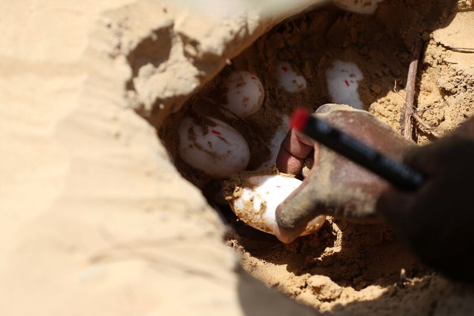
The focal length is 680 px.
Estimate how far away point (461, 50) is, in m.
0.626
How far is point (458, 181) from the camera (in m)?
0.384
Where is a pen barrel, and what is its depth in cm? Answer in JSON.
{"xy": [363, 155], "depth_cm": 39.0}
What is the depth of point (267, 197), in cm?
55.1
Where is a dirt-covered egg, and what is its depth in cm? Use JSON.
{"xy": [265, 201], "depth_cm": 54.9}
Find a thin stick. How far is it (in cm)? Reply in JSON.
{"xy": [410, 93], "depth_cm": 63.1}
